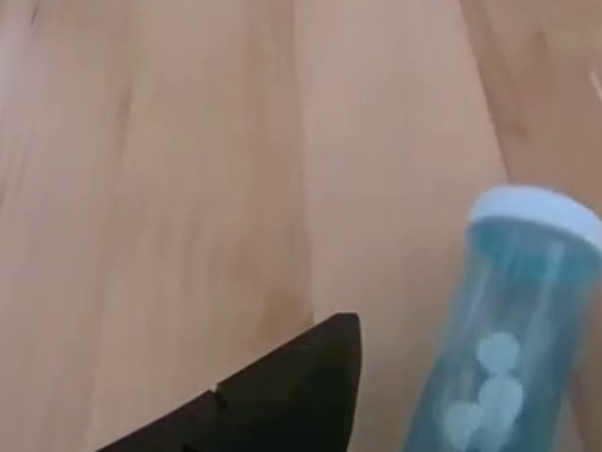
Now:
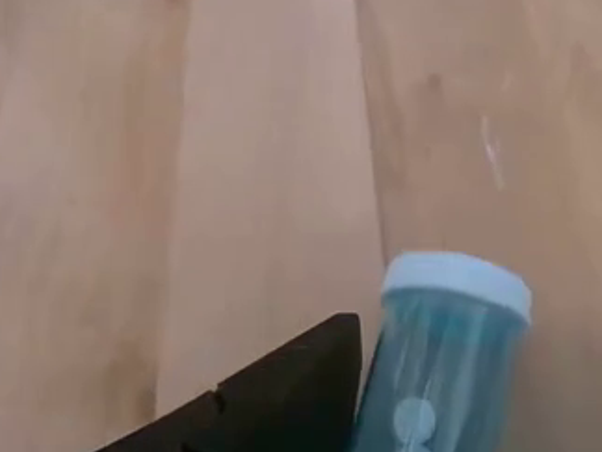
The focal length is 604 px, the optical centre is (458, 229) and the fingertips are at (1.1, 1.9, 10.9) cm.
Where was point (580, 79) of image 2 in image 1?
out of view
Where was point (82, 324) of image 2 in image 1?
[232, 294]
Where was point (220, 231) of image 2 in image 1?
[353, 195]
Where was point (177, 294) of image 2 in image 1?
[319, 258]
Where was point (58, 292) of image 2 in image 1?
[206, 266]
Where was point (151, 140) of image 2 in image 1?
[275, 116]
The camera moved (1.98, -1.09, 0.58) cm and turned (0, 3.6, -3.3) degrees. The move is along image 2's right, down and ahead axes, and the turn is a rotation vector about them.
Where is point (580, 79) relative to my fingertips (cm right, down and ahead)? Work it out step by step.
Match in image 1: out of view, so can't triangulate
Depth ≈ 15.0 cm
Right of the camera = (x - centre x) * depth / focal length = (580 - 458) * 15.0 / 604 = 3.0 cm
Down from the camera = (y - centre y) * depth / focal length = (79 - 229) * 15.0 / 604 = -3.7 cm
From the fingertips = (right, down, depth) - fingertips = (3.0, -3.7, 15.0) - (1.1, 1.9, 10.9) = (1.9, -5.6, 4.1) cm
Between the fingers? no
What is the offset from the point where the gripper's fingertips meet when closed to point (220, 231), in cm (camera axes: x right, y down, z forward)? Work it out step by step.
Match in image 1: (353, 195)
Lens distortion: small
With the camera's turn undone = (353, 195) rotated by (0, -3.6, 3.3) degrees = (316, 187)
Shift in x = 316 - 220 = 96 px
Pixels from centre = 316 - 458 = -142 px
Depth = (focal length * move right - pixels from centre * move ahead) / shift = (604 * 1.98 - (-142) * 0.58) / 96 = (1195.92 - (-82.36)) / 96 = 1278.28 / 96 = 13.3 cm
Right of the camera = (x - centre x) * depth / focal length = (220 - 458) * 13.3 / 604 = -5.2 cm
Down from the camera = (y - centre y) * depth / focal length = (231 - 229) * 13.3 / 604 = 0.0 cm
From the fingertips = (right, down, depth) - fingertips = (-5.2, 0.0, 13.3) - (1.1, 1.9, 10.9) = (-6.3, -1.9, 2.4) cm
Between the fingers? no
